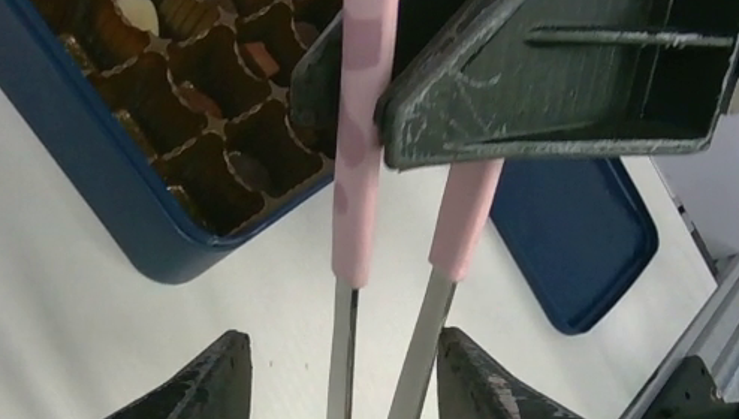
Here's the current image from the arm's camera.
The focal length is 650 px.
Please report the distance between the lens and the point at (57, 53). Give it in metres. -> 0.248 metres, roughly.
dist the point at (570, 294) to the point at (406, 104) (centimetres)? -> The distance is about 39.8 centimetres.
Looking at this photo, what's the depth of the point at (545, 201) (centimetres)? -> About 50.3 centimetres.
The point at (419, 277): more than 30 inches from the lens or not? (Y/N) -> N
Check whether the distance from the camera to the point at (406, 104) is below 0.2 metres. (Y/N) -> Y
